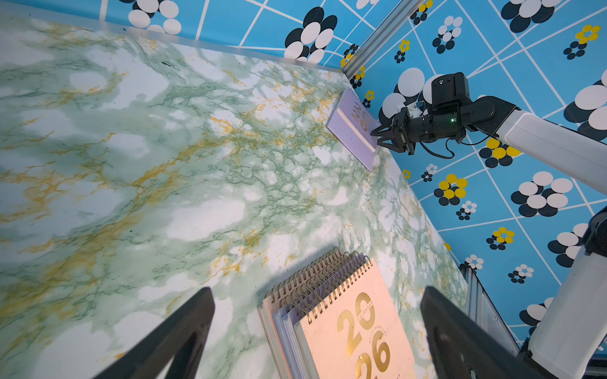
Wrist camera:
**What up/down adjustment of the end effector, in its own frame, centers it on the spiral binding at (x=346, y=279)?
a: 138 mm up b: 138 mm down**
b

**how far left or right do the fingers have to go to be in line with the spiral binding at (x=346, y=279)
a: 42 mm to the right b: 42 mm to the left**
a

